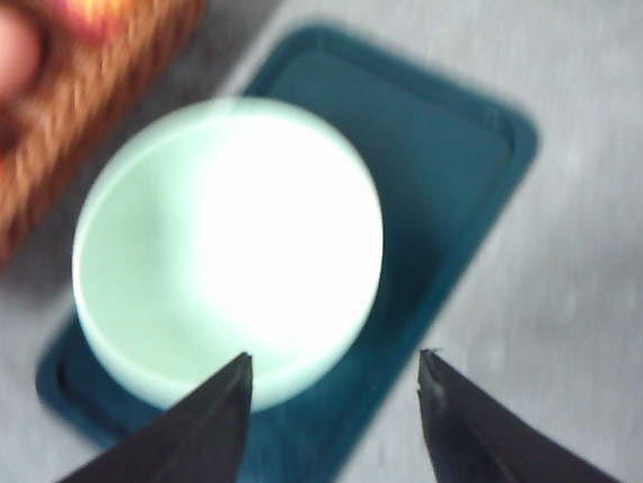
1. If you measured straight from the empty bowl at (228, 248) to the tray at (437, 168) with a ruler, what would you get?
Roughly 0.119 meters.
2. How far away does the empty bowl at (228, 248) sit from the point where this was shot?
Roughly 0.268 meters.
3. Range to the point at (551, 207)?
Roughly 0.263 meters.
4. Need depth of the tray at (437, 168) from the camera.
Roughly 0.273 meters.
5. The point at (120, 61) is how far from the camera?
Roughly 0.250 meters.
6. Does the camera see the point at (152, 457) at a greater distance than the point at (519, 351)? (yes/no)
No.
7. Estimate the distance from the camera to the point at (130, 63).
Roughly 0.257 meters.
